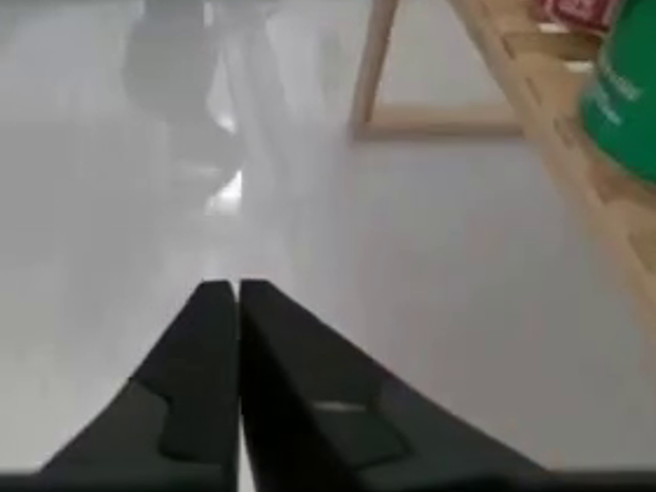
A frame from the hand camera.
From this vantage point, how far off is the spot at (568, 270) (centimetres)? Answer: 47.2cm
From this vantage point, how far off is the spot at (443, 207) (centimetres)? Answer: 49.3cm
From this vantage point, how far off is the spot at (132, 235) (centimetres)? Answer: 43.5cm
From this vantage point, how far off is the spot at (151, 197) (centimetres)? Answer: 45.9cm
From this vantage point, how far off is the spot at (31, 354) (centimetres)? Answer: 36.8cm
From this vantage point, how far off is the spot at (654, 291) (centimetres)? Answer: 23.7cm
